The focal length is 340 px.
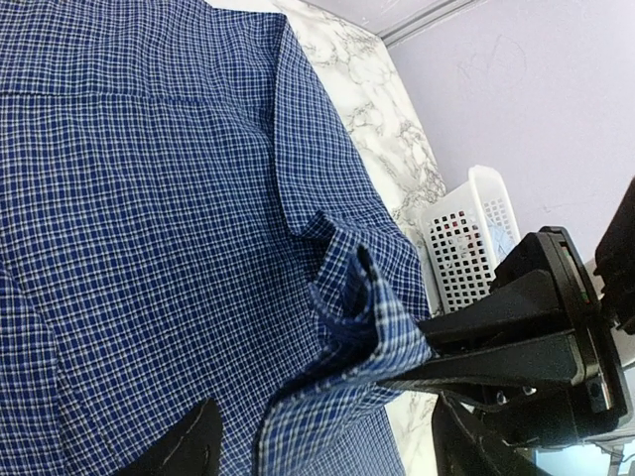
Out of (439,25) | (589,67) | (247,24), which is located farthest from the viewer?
(439,25)

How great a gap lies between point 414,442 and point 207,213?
343 millimetres

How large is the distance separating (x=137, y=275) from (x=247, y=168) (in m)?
0.121

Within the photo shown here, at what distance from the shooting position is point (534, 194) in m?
0.553

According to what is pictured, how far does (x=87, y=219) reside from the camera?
159 millimetres

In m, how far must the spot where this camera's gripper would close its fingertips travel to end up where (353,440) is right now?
0.209

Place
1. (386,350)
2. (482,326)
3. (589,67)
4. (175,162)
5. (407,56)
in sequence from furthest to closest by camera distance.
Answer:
1. (407,56)
2. (589,67)
3. (175,162)
4. (482,326)
5. (386,350)

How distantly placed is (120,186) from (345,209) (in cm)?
18.5

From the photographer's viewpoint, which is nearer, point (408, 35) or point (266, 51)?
point (266, 51)

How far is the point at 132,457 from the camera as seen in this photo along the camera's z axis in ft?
0.463

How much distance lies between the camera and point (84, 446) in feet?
0.409

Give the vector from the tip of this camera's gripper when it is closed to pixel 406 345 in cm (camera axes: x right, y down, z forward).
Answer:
(2.4, -2.2, 0.4)

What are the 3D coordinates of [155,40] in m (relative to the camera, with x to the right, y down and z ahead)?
(-0.133, -0.161, 0.207)

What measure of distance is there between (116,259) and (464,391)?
0.631ft

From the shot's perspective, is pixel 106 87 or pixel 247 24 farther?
pixel 247 24

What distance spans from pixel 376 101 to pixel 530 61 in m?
0.338

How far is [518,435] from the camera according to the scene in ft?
0.416

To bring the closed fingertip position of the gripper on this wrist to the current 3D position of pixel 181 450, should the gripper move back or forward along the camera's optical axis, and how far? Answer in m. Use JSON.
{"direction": "back", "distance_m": 0.028}

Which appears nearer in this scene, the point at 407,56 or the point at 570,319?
the point at 570,319

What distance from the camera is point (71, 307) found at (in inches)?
5.63

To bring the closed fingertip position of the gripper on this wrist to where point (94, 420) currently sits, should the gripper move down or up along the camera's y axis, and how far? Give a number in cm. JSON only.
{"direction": "down", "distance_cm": 4.1}

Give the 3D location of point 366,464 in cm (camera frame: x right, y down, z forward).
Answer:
(4.1, 20.9, 27.0)

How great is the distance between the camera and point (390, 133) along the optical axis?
48.0cm

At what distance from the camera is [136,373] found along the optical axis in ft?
0.521

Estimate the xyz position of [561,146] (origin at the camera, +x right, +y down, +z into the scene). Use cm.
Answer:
(44.3, -18.3, 49.8)

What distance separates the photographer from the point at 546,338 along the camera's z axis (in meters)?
0.105

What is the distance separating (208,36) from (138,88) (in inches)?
4.08
